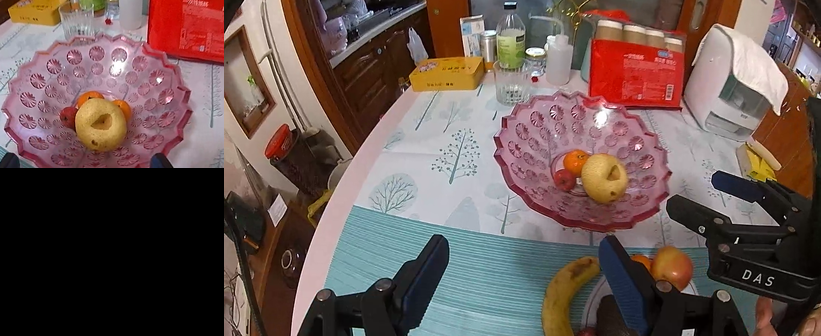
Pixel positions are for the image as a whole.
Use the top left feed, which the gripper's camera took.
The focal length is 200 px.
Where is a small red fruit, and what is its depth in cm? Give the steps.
Pixel: (67, 117)
Edge pixels: (66, 126), (69, 106)
Apparent span = sqrt((69 - 66)^2 + (126 - 106)^2) = 20 px
Actual span: about 3.2 cm
Depth = focal length * actual span / apparent span = 200 * 3.2 / 20 = 32.0 cm
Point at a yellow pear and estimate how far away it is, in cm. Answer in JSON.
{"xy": [100, 124], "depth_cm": 25.3}
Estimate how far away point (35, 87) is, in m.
0.334
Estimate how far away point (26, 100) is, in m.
0.312
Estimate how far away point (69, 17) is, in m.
0.434
